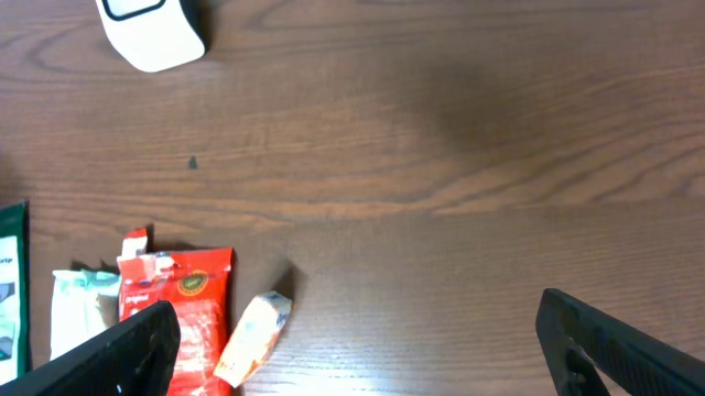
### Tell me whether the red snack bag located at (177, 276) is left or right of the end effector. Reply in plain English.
The red snack bag located at (177, 276) lies to the gripper's left.

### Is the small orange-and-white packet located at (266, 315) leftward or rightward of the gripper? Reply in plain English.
To center on the small orange-and-white packet located at (266, 315), the arm must translate left.

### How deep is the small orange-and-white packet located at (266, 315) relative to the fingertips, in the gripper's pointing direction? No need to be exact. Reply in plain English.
Counting only the direction the gripper points, the small orange-and-white packet located at (266, 315) is ahead of the jaw tips by 16cm.

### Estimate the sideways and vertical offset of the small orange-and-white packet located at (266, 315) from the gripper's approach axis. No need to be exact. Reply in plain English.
The alignment correction needed for the small orange-and-white packet located at (266, 315) in the gripper's own frame is 7cm to the left and 15cm down.

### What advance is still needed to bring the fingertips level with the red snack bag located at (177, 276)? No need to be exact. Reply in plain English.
Looking down the gripper's axis, the fingertips are behind the red snack bag located at (177, 276) by 21cm.

